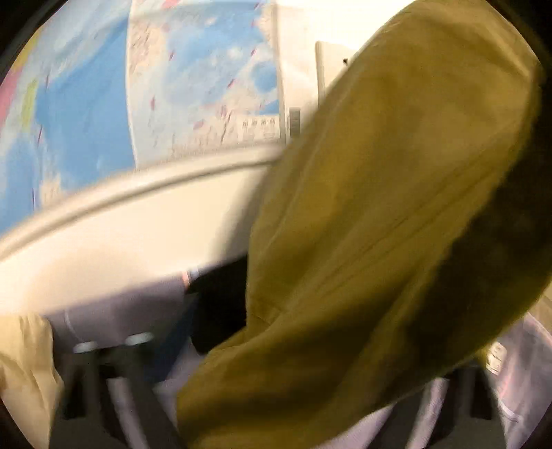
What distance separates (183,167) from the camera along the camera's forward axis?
139 millimetres

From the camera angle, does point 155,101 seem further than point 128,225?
No

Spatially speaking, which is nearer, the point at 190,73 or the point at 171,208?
the point at 190,73

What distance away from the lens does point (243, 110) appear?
13.6 centimetres

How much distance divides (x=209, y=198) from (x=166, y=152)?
50mm

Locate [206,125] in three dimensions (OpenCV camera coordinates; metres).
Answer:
(-0.051, -0.080, 0.131)

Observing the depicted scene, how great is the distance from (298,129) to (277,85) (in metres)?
0.042

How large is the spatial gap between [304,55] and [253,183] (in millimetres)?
123

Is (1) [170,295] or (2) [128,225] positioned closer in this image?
(2) [128,225]

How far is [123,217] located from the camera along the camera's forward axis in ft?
0.429

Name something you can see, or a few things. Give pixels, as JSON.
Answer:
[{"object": "white curved rail", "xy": [138, 193]}]

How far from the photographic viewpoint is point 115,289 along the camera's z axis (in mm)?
149

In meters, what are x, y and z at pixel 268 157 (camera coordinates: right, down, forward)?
(-0.007, -0.063, 0.163)

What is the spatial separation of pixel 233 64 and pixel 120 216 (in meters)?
0.141

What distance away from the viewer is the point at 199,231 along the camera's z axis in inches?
6.49

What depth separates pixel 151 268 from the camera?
6.25 inches

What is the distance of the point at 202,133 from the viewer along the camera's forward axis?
0.436 ft

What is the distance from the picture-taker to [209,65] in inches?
4.28
